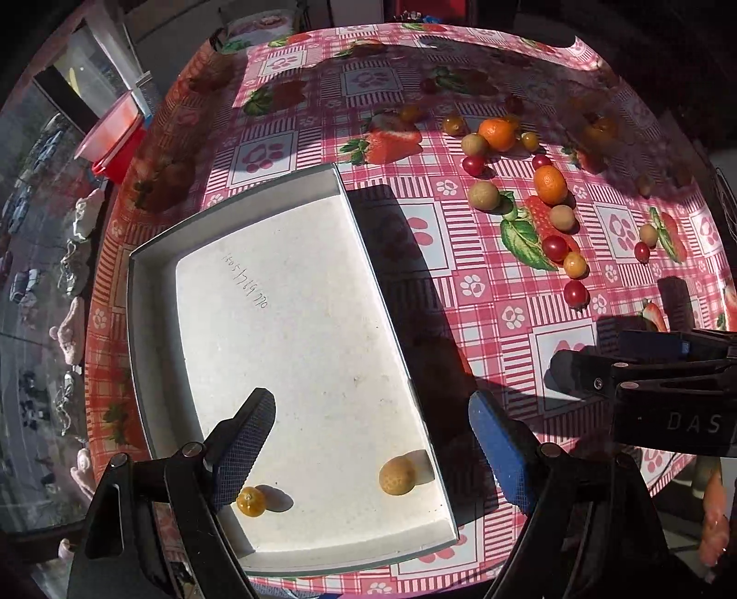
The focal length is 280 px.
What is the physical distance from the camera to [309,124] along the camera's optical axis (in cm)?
26.1

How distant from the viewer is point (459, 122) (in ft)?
0.754

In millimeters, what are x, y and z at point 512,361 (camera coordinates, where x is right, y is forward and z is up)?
(107, 196, -36)

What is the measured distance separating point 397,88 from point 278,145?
164 millimetres

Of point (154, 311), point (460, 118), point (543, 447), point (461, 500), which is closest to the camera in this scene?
point (543, 447)

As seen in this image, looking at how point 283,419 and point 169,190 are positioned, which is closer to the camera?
point 283,419

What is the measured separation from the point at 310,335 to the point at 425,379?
0.089 m

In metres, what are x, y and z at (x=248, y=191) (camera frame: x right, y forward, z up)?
(-0.098, 0.198, 0.098)

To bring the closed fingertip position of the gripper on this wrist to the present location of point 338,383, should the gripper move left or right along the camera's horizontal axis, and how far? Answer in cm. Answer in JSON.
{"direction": "left", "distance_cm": 2.3}

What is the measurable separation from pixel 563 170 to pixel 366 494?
366 mm

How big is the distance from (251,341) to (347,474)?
0.122 metres

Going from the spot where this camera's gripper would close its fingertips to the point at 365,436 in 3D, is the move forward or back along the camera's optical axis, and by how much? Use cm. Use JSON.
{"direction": "forward", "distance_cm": 5.7}

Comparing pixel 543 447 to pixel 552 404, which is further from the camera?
pixel 552 404

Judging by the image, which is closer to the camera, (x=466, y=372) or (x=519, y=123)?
(x=466, y=372)

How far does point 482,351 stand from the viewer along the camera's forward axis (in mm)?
199

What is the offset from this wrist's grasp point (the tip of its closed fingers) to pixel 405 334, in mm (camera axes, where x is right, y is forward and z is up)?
(25, 75, 20)

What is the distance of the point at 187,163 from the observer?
0.259m

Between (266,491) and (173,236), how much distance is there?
0.228m

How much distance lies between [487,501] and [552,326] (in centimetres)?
14.9

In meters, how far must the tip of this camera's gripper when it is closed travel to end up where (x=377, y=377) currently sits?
0.066

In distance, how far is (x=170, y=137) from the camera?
252mm

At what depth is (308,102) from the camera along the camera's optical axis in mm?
271

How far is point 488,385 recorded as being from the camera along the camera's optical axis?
194mm

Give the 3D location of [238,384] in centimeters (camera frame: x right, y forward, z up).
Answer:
(-10.2, 19.8, -5.4)

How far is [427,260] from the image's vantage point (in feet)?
0.712

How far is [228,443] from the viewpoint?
0.241 ft

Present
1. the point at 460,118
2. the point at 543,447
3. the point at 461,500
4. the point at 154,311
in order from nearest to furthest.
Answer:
the point at 543,447 < the point at 461,500 < the point at 154,311 < the point at 460,118
